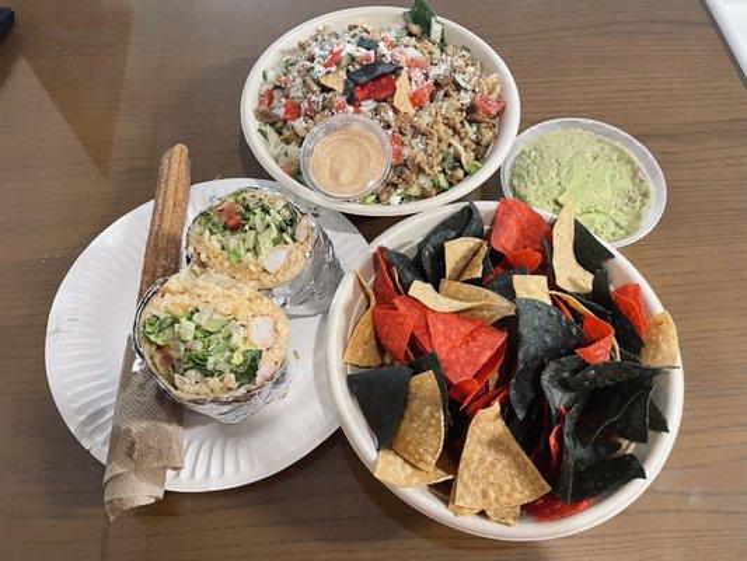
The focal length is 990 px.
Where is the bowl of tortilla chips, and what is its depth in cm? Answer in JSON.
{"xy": [503, 370], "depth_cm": 60.7}
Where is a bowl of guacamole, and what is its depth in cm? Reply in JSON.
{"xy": [587, 177], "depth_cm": 74.9}
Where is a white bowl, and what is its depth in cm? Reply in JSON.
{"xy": [428, 498], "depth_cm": 57.4}
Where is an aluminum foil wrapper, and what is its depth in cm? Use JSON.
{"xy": [310, 276], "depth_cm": 66.5}
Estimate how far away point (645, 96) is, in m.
0.824
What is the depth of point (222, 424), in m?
0.660
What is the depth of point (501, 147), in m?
0.740
